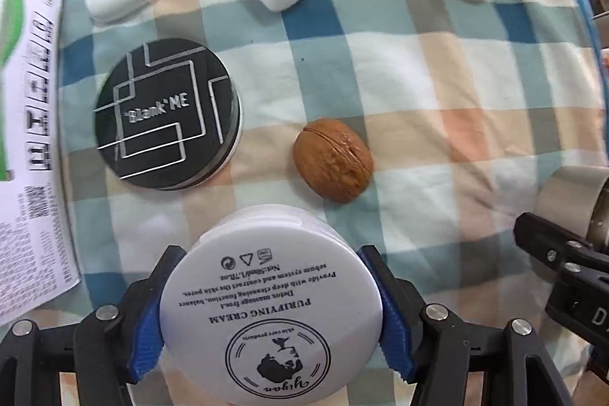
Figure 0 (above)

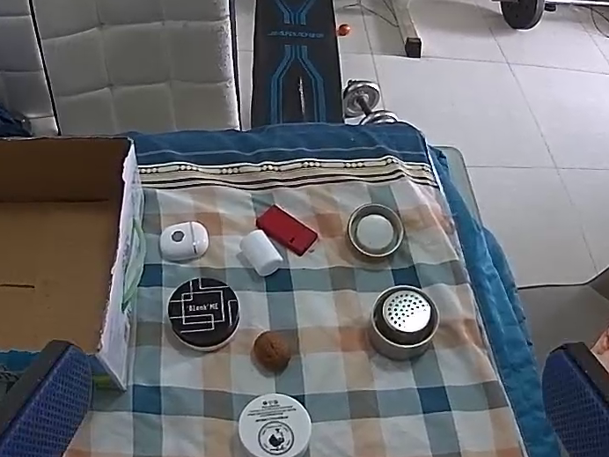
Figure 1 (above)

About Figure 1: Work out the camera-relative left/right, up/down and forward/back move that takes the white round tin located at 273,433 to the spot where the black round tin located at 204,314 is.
Left: 2.9in / up: 3.6in / forward: 3.2in

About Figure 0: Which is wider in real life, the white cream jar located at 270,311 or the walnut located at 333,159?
The white cream jar

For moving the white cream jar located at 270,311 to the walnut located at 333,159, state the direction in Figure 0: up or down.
Up

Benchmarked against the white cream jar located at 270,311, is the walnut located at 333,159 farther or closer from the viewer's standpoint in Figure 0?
Farther

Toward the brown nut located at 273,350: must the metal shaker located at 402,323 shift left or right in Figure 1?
Left

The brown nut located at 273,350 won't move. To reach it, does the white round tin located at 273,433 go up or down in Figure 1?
Up

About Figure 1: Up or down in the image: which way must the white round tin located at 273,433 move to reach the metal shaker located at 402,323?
Up

